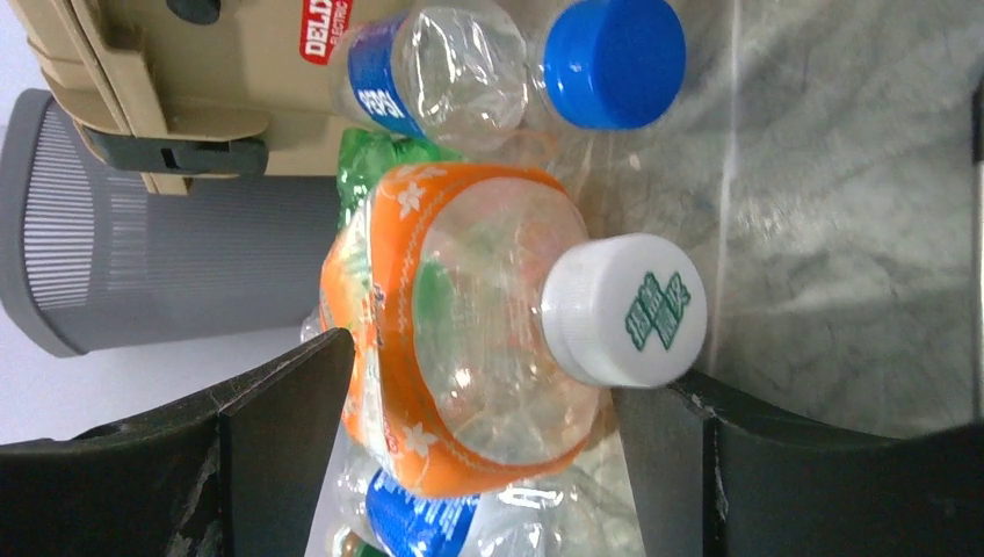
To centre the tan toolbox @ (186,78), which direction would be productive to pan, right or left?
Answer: left
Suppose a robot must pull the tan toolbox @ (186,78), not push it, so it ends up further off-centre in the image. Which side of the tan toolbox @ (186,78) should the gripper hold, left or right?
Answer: left
